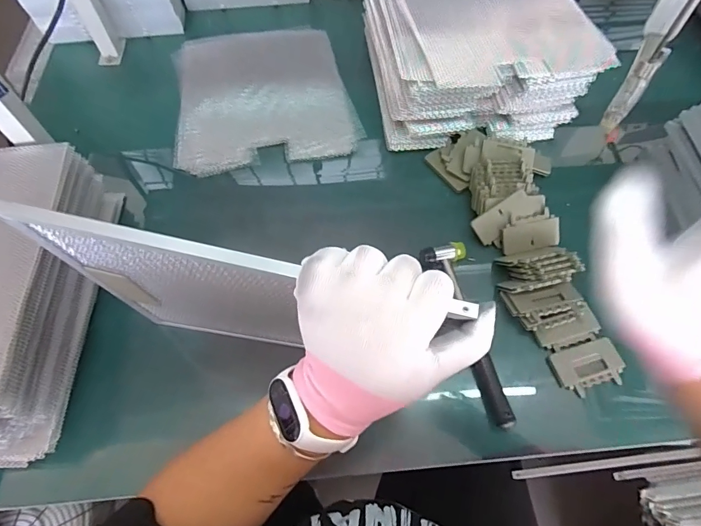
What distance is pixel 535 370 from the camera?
52.1 cm

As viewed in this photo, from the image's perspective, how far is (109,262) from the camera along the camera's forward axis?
0.42 meters

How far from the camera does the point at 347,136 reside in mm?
672

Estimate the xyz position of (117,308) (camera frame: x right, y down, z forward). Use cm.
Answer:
(-31.9, 6.3, 56.3)

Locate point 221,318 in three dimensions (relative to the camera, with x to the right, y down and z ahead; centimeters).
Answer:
(-18.6, 8.0, 59.3)

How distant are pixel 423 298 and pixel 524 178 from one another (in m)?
0.44

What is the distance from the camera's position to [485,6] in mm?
694

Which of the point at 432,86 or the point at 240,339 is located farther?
the point at 240,339

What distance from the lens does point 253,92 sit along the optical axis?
0.71 m

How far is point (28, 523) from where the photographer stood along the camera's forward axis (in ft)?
2.67

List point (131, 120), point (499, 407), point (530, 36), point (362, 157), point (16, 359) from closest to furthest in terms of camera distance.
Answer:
point (16, 359) → point (499, 407) → point (530, 36) → point (131, 120) → point (362, 157)

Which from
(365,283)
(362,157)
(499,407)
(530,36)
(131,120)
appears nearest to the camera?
(365,283)

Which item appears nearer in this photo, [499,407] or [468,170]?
[499,407]

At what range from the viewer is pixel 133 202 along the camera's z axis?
3.302 feet

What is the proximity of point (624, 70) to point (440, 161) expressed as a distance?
11.46 inches

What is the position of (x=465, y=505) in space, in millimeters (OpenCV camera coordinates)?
(150, 318, 539)

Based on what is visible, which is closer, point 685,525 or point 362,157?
point 685,525

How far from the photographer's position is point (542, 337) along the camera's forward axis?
1.732ft

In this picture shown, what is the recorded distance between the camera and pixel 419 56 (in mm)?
599

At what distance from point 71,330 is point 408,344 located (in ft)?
1.50

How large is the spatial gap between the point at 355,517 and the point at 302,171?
1163 mm

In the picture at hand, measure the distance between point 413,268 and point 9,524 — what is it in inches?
40.15

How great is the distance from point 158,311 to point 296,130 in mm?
359
